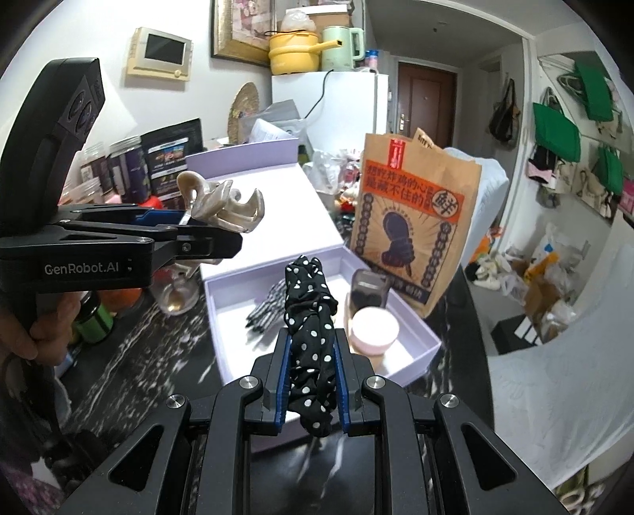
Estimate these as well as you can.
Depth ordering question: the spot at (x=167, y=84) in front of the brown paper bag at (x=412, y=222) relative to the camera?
no
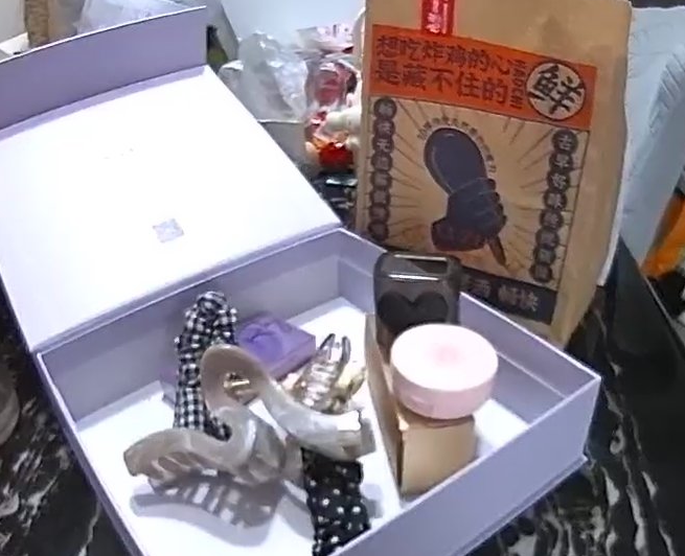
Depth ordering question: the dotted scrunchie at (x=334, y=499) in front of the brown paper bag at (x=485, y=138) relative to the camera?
yes
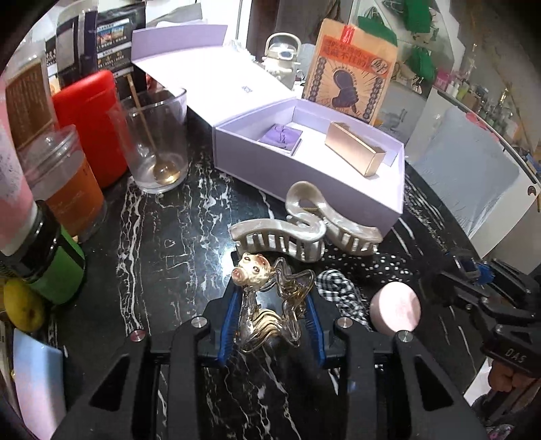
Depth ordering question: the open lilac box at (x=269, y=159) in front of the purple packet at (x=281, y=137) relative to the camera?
yes
